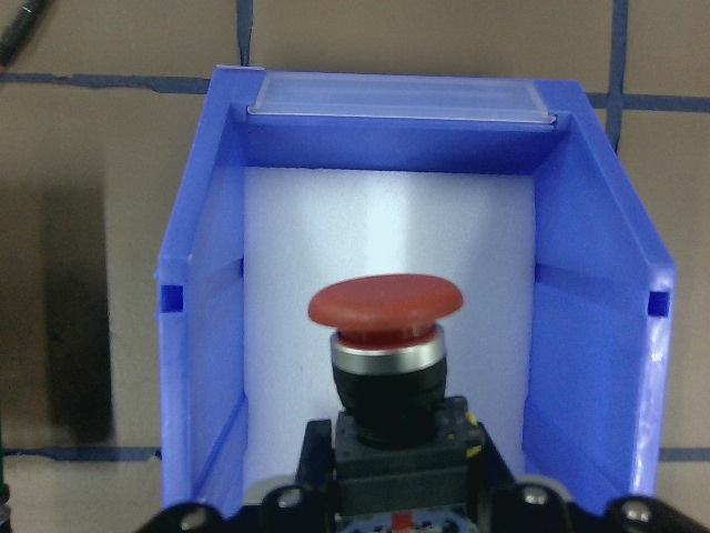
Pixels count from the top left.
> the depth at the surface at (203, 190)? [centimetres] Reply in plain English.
Around 21.8 centimetres.
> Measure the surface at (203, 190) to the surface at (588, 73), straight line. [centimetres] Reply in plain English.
Somewhere around 25.9 centimetres.
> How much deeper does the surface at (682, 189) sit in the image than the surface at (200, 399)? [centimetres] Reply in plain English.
It's 12.5 centimetres farther away.
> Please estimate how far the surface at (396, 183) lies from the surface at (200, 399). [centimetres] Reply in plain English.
It comes to 16.4 centimetres.
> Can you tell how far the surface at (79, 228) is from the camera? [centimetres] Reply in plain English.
32.8 centimetres from the camera.
